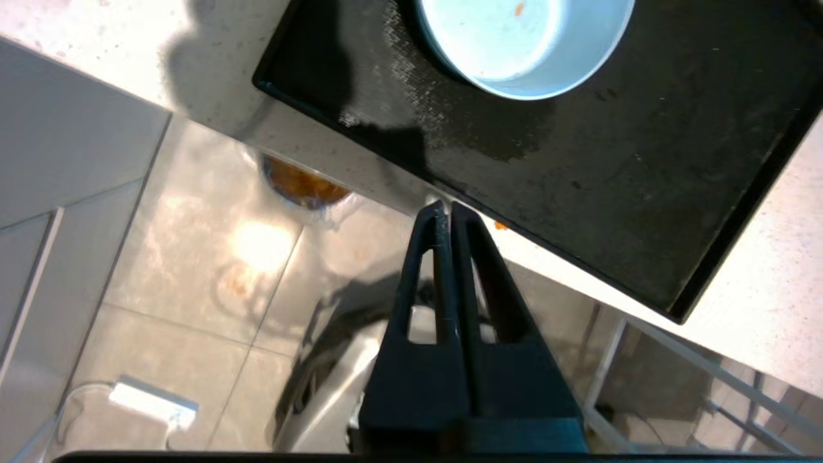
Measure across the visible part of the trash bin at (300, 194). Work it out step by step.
Physical size ≈ 17.3 cm
Edges: (265, 178), (348, 216)
Apparent size = sqrt((348 - 265)^2 + (216 - 178)^2) = 91 px
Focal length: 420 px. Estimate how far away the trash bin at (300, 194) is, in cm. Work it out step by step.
Depth = focal length * physical size / apparent size = 420 * 17.3 / 91 = 79.8 cm
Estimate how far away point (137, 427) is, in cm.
112.1
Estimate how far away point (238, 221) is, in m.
1.04
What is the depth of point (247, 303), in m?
1.10
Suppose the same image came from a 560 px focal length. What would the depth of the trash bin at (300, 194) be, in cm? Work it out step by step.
Depth = focal length * physical size / apparent size = 560 * 17.3 / 91 = 106.5 cm
